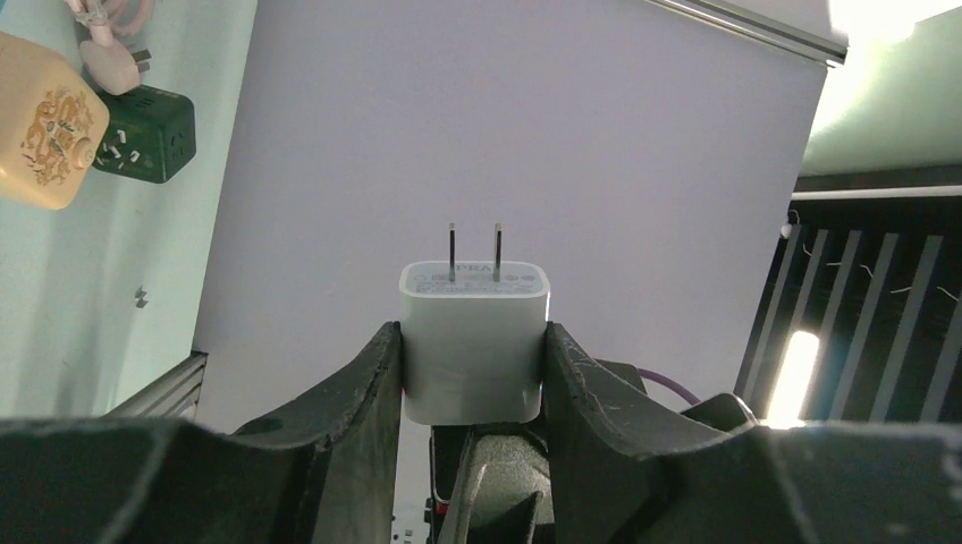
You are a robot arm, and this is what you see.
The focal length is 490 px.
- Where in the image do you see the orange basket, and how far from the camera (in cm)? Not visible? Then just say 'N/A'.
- N/A
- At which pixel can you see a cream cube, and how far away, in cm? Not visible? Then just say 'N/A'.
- (x=43, y=119), 19.3 cm
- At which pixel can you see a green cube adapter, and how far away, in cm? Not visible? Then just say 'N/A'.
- (x=144, y=134), 35.8 cm
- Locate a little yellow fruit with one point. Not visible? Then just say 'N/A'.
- N/A
